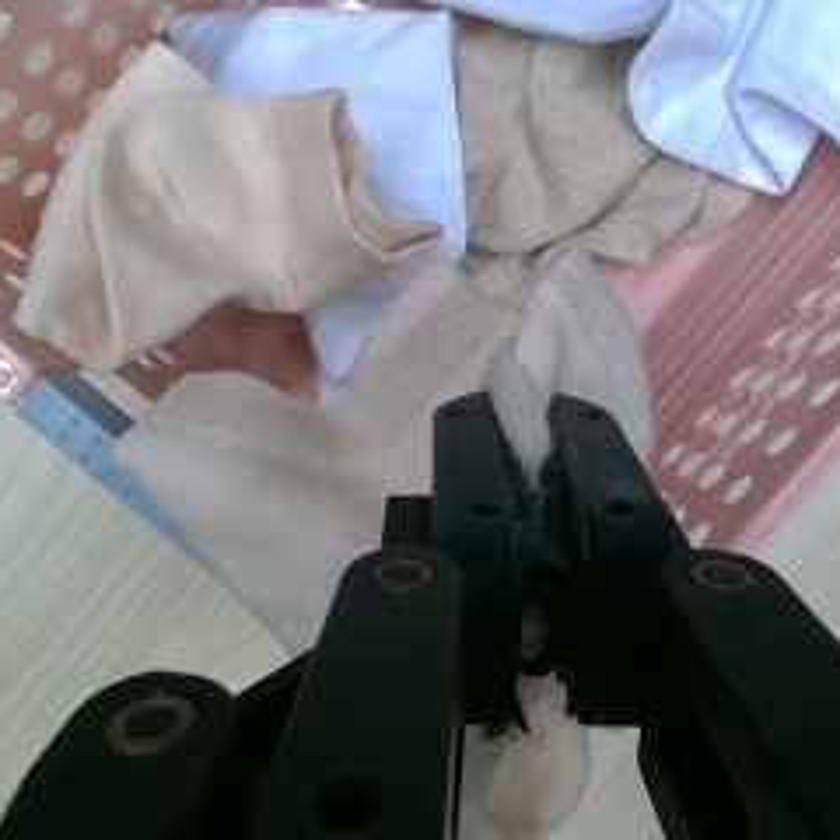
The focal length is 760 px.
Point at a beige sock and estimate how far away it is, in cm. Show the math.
Location: (211, 208)
Opposite edges: (57, 187), (378, 275)
Apparent size = √((378 − 57)² + (275 − 187)²) = 333 px
Real size ≈ 7.9 cm
Depth = focal length × real size / apparent size = 760 × 7.9 / 333 = 18.0 cm
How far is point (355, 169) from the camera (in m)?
0.191
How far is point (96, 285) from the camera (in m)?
0.178
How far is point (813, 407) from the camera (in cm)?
17.8
